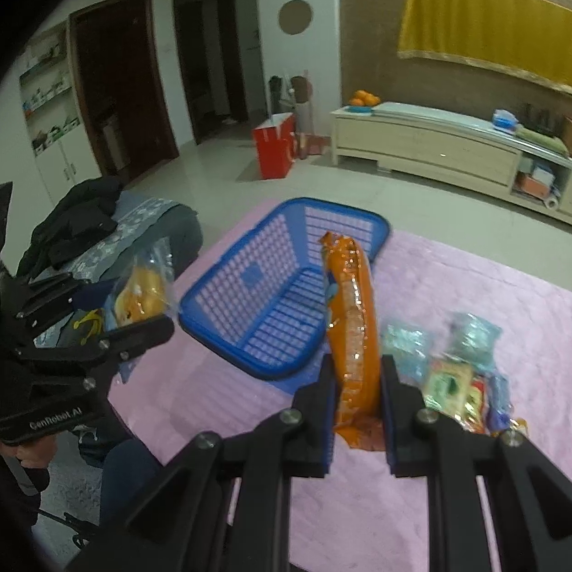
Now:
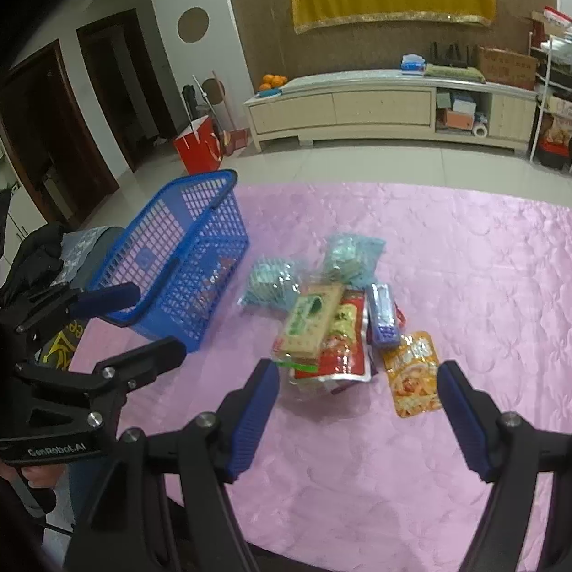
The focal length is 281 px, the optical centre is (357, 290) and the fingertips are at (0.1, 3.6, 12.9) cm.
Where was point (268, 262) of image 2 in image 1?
[405, 329]
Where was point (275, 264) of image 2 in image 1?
[411, 331]
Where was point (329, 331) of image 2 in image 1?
[463, 413]
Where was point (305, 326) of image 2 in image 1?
[444, 405]
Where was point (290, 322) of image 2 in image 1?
[429, 397]
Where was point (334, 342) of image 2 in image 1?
[465, 424]
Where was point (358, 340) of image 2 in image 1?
[482, 423]
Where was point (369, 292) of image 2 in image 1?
[491, 379]
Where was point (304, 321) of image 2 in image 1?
[442, 399]
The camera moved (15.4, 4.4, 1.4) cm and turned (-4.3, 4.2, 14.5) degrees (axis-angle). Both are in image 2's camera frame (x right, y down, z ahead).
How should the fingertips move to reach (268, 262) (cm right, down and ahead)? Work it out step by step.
Same point in image 1: (405, 329)
Lens distortion: small
With the camera's turn undone = (405, 329) rotated by (4.3, -4.2, -14.5) degrees = (389, 297)
Shift in x = 389 − 268 = 121 px
Pixels from centre = 389 − 357 = 32 px
Depth = (focal length × move right − pixels from centre × move ahead) / shift = (281 × 15.4 − 32 × 1.4) / 121 = (4327.4 − 44.8) / 121 = 4282.6 / 121 = 35.4 cm
Right of the camera ≈ -11.6 cm
Down from the camera ≈ -3.7 cm
Offset = (right, down, depth) − fingertips = (-11.6, -3.7, 35.4) − (0.1, 3.6, 12.9) = (-11.7, -7.3, 22.5) cm
If I closed now, would that point be between the fingertips? no
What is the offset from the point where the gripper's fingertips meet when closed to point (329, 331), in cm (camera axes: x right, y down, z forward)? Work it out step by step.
Same point in image 1: (463, 413)
Lens distortion: too large to triangulate
Depth by eye ≈ 28.0 cm
Right of the camera = (x − centre x) × depth / focal length = (329 − 357) × 28.0 / 281 = -2.8 cm
Down from the camera = (y − centre y) × depth / focal length = (331 − 290) × 28.0 / 281 = 4.1 cm
Offset = (right, down, depth) − fingertips = (-2.8, 4.1, 28.0) − (0.1, 3.6, 12.9) = (-2.9, 0.5, 15.1) cm
If I closed now, would that point be between the fingertips? no
